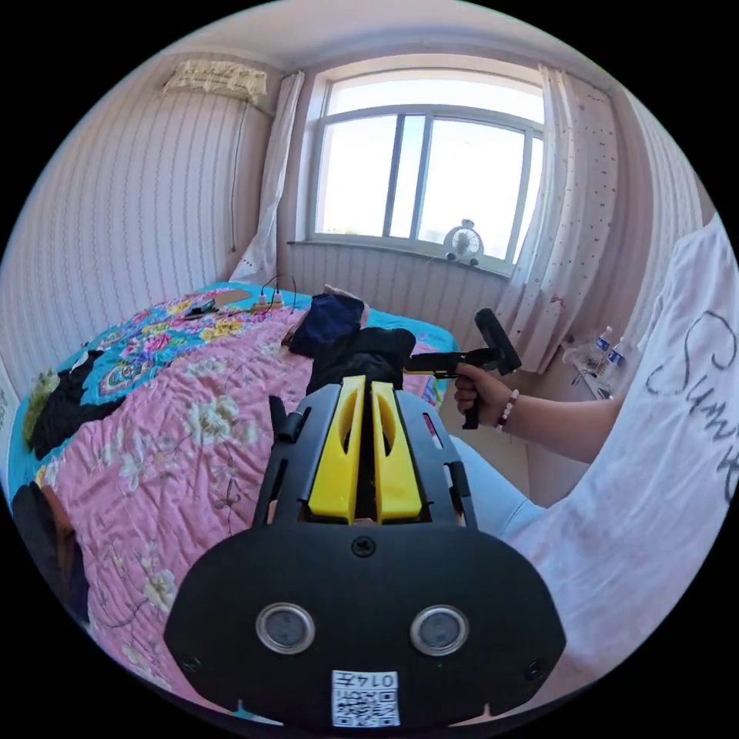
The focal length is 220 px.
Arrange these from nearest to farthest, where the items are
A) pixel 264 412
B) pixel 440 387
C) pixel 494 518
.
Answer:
pixel 494 518
pixel 264 412
pixel 440 387

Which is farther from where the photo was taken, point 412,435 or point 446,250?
point 446,250

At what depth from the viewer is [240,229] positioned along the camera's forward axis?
1.521 m

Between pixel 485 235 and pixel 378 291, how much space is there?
0.935m

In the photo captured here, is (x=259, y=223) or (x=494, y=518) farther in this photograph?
(x=259, y=223)

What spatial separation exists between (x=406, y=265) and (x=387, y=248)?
0.201m

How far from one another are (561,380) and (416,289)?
3.925 feet

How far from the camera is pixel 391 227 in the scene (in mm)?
1490

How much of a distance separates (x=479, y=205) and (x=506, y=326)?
2.957 feet

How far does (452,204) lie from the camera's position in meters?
1.212

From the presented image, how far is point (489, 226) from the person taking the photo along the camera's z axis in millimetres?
1199

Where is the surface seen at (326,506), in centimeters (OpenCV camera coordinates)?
(-1.4, 4.0, 6.0)

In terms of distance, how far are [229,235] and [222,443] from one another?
6.569ft

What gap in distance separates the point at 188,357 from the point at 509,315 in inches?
70.89

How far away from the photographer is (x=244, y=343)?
0.783m

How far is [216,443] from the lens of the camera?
0.426 metres

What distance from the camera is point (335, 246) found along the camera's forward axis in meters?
1.614

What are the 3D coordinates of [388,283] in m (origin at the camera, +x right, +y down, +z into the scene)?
(0.120, -0.734, 1.607)

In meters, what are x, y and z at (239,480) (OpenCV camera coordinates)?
(-0.273, 0.211, 0.367)

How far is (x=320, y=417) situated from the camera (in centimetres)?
9.2

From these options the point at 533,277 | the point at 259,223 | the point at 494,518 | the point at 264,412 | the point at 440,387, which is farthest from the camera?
the point at 259,223

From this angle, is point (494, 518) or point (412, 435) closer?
point (412, 435)

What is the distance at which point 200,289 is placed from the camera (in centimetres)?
136.9
